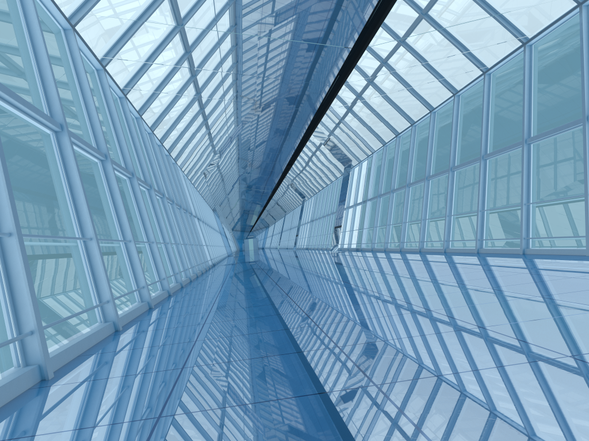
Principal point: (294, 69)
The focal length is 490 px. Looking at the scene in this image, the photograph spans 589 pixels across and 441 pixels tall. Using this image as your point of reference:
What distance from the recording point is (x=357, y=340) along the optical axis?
3.37m

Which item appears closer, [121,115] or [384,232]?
[121,115]

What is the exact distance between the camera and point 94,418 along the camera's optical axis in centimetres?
228

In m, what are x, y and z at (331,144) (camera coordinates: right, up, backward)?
(1.30, -2.70, -17.30)

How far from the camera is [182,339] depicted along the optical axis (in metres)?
4.15

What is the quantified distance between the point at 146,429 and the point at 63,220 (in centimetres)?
2333

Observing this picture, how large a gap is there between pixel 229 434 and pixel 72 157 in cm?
434

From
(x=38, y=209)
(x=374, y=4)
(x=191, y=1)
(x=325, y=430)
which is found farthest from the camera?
(x=38, y=209)

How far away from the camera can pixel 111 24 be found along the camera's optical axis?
7.96m

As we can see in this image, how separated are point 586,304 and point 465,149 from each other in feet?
110

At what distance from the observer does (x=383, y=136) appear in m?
19.6

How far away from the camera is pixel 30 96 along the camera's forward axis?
1234 inches

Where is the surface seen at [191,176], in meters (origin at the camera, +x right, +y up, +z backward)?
(-5.00, -5.22, -23.60)

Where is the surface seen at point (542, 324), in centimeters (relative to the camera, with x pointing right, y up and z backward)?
(165, -170, -324)

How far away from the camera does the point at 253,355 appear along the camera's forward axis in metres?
3.23

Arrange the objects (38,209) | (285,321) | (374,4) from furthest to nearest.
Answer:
(38,209), (374,4), (285,321)

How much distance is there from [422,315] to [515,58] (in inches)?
1687

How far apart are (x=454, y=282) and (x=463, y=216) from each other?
28.3m

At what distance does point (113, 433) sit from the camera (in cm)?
205

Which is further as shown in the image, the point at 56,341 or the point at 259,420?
the point at 56,341

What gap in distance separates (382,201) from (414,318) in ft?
112

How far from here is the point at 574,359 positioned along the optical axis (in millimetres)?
2397

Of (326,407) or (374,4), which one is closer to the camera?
(326,407)
